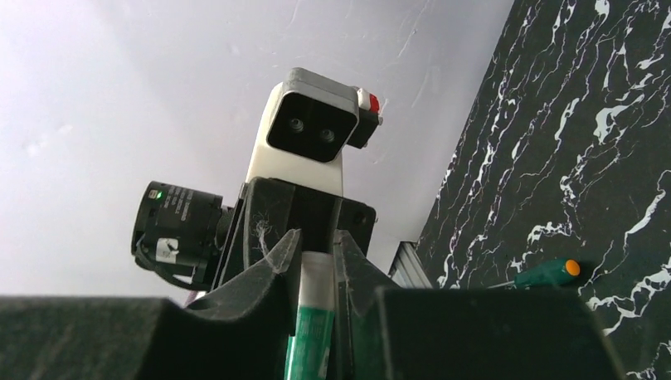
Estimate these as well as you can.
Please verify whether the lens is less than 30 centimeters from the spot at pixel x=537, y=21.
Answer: No
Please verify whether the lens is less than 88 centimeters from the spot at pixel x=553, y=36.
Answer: Yes
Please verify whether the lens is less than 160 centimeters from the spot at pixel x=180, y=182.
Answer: Yes
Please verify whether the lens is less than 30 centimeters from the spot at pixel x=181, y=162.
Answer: No
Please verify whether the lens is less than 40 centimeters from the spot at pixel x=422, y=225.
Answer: No
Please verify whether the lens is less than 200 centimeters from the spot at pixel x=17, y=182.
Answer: Yes
